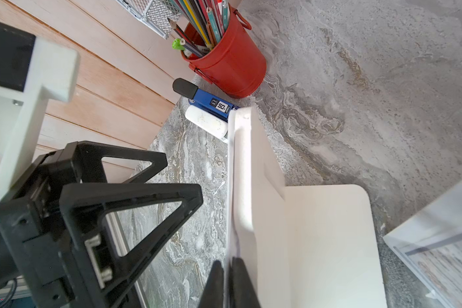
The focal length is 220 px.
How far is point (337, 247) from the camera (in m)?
0.25
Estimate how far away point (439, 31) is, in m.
0.25
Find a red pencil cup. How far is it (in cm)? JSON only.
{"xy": [232, 67], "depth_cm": 32.7}
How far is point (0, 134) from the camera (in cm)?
13.3
